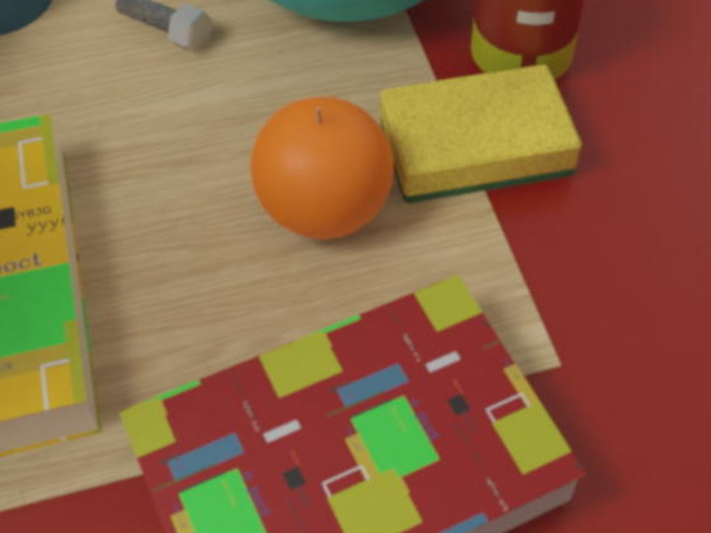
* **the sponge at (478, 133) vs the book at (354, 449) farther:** The sponge.
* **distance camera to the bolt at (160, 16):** 66.2cm.
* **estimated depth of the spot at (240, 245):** 58.2cm.
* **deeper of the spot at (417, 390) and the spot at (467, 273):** The spot at (467, 273).
